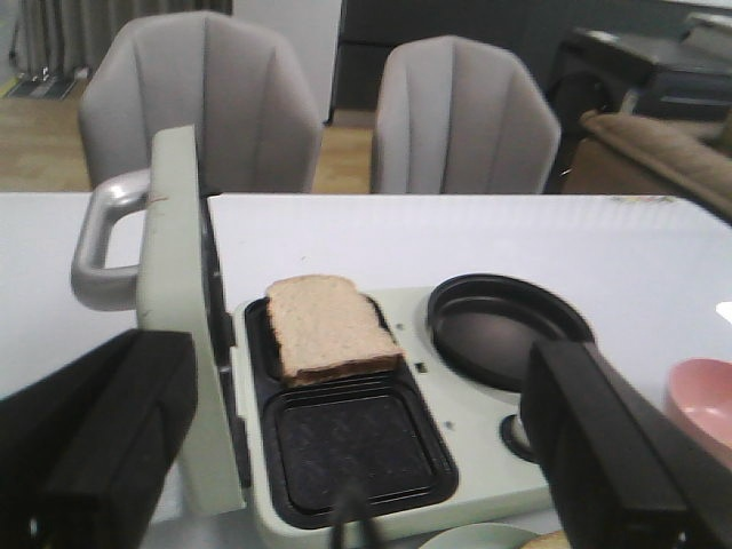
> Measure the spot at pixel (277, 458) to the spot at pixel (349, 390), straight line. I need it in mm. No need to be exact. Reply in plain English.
Just about 86 millimeters.
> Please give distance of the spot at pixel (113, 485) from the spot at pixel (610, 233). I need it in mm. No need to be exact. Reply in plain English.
Around 960 millimeters.
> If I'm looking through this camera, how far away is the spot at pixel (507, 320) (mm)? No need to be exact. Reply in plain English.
Depth: 592 millimeters.
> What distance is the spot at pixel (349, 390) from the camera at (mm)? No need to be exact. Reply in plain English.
464 millimeters.
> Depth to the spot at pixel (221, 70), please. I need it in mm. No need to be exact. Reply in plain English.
I'd estimate 1219 millimeters.
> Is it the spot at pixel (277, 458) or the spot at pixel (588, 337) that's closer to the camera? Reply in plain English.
The spot at pixel (277, 458) is nearer.
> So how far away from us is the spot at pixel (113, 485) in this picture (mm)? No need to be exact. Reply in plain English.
About 73 millimeters from the camera.
